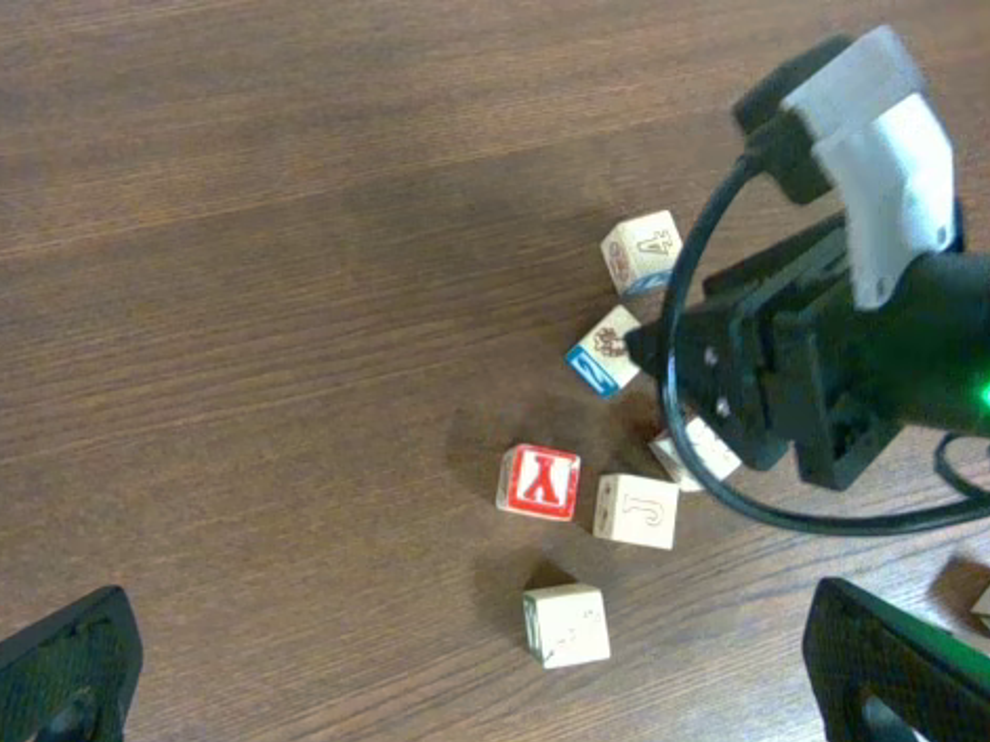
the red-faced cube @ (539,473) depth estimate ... 12.3 inches.
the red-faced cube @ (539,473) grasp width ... 1.4 inches.
